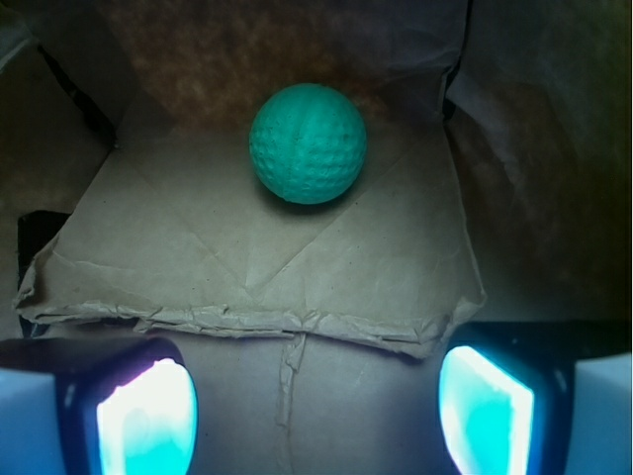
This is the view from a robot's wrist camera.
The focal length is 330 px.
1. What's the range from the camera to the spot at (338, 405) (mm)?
90
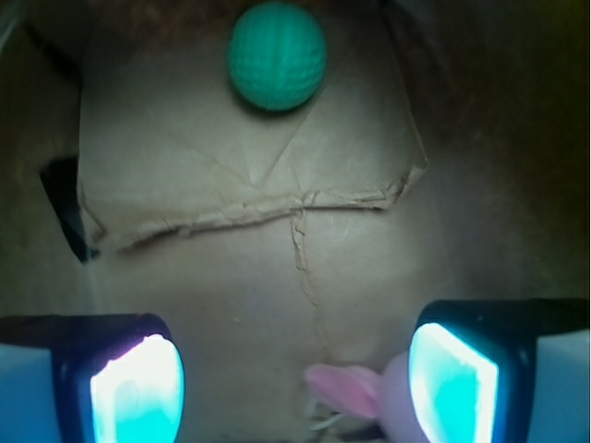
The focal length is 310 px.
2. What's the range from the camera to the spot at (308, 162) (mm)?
135
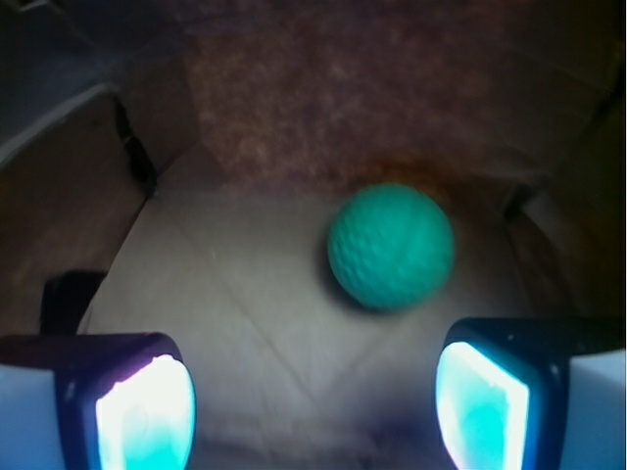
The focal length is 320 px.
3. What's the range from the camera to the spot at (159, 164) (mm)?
133
